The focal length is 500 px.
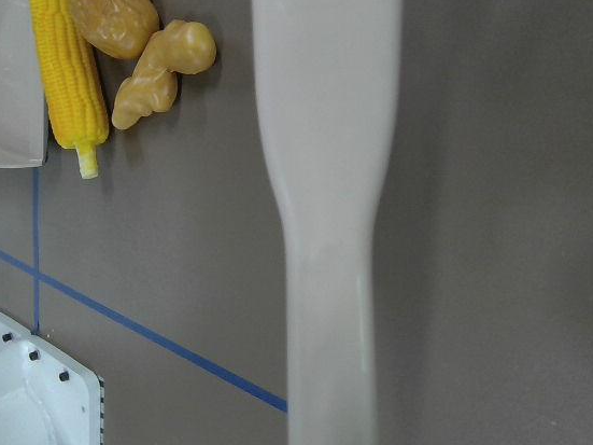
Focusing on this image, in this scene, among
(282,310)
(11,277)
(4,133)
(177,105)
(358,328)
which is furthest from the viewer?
(11,277)

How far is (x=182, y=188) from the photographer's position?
1.406 ft

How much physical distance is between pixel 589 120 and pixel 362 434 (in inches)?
8.40

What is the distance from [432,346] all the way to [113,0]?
34.9 cm

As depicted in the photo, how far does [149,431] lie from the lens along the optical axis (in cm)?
50.6

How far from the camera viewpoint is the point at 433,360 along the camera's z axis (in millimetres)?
324

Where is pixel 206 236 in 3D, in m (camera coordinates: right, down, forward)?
(-0.077, 0.012, 0.420)

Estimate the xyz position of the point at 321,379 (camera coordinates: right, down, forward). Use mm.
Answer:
(7, 42, 133)

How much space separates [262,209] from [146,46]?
161 mm

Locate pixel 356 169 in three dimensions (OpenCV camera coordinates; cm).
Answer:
(1.6, -1.4, 13.5)

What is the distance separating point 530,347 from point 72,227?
0.448 m

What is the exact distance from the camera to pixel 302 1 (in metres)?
0.135

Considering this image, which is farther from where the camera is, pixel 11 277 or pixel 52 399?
pixel 11 277

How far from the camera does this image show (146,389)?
49.7 cm

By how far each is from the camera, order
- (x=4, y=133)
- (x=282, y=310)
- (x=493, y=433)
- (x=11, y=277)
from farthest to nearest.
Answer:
(x=11, y=277) → (x=4, y=133) → (x=282, y=310) → (x=493, y=433)

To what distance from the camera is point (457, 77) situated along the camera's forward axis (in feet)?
0.953

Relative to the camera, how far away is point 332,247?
134 mm

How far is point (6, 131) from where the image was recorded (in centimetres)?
55.6

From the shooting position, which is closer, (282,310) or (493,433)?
(493,433)

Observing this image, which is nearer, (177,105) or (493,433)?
(493,433)

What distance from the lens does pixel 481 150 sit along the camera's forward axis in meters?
0.289

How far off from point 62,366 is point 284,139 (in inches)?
20.62

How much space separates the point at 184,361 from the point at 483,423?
0.265m
